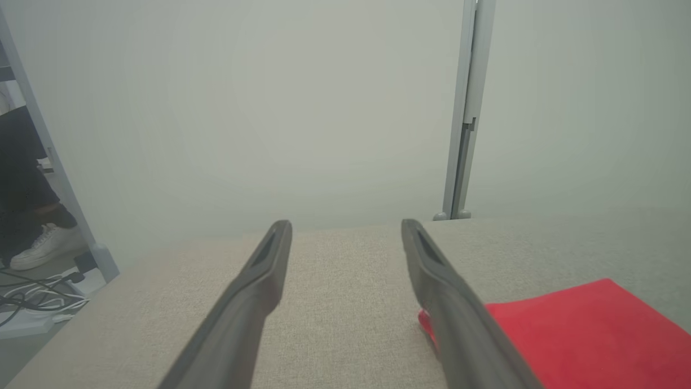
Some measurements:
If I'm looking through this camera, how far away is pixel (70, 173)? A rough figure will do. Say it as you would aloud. six hundred sixty-two millimetres
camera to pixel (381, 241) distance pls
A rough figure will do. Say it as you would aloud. four hundred thirty-three millimetres
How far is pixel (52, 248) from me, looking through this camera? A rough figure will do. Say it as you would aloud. one thousand twenty millimetres
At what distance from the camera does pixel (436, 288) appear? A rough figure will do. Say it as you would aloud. seventy-six millimetres
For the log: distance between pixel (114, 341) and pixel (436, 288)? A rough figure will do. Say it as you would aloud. three hundred sixty-eight millimetres
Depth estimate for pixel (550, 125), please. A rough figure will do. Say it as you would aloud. seven hundred thirty-two millimetres
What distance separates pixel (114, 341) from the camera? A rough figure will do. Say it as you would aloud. two hundred eighty-three millimetres
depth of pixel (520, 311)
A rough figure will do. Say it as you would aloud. two hundred forty-nine millimetres
